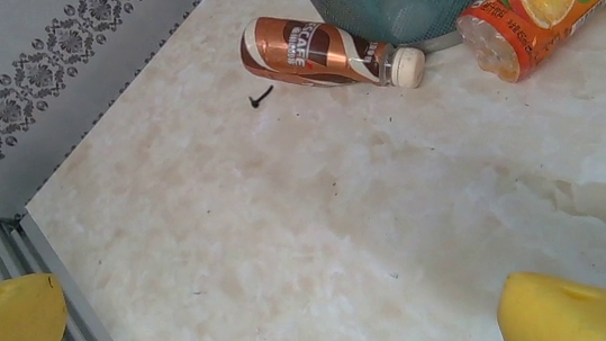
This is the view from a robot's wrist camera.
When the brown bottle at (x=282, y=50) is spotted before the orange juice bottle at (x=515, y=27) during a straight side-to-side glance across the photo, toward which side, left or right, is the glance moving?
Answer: Right.
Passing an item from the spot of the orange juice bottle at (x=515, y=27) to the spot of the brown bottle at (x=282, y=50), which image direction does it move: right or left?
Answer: Left.
